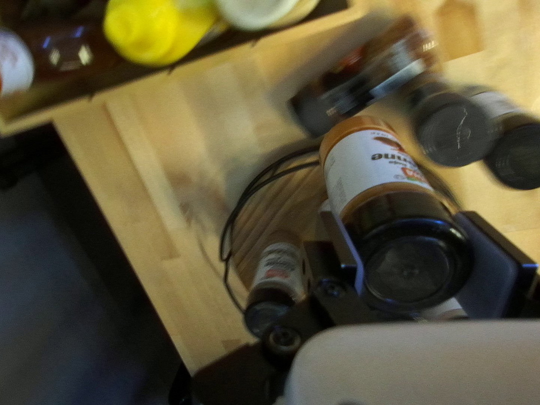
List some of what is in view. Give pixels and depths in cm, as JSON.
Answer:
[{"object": "cayenne-coloured jar", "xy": [371, 168], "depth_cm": 16.9}]

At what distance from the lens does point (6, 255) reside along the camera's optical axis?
492 mm

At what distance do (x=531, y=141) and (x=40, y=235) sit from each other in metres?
0.58

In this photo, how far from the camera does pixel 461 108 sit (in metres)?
0.24

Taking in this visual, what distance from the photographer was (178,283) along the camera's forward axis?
48.9 centimetres

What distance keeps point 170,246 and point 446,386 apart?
421 millimetres

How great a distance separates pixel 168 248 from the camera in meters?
0.47

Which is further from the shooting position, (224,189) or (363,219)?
(224,189)

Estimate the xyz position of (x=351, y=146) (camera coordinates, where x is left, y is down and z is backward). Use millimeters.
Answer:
(-39, -27, -195)

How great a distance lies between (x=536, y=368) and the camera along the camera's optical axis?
0.245 feet

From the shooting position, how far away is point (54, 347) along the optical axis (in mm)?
525

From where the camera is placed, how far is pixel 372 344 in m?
0.08

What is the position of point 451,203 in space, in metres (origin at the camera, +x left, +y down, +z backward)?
(-0.158, 0.001, -0.360)

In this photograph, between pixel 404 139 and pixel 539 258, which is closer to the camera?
pixel 404 139

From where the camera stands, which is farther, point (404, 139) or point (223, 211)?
point (223, 211)

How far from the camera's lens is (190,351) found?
54.4cm

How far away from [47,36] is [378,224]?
21.5cm

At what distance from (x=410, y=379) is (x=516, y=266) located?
2.88 inches
